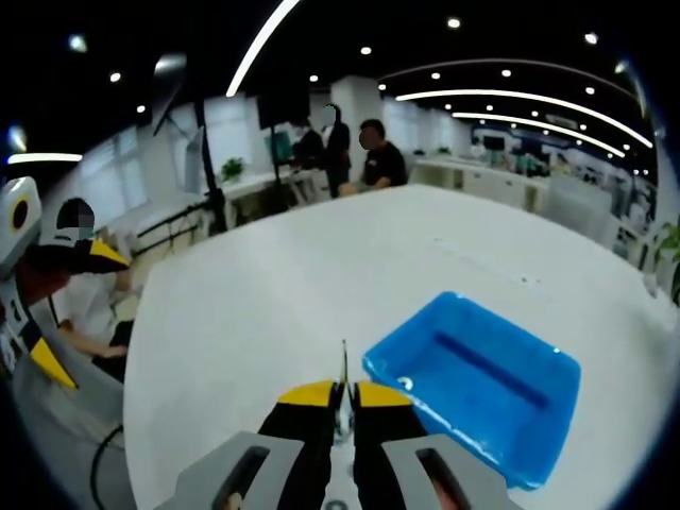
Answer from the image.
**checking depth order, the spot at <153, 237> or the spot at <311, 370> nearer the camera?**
the spot at <311, 370>

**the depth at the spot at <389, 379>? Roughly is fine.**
0.14 m

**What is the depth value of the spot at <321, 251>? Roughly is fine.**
0.44 m

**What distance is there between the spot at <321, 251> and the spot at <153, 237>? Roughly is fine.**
4.21 m

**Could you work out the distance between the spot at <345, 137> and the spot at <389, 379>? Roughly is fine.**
2.64 m

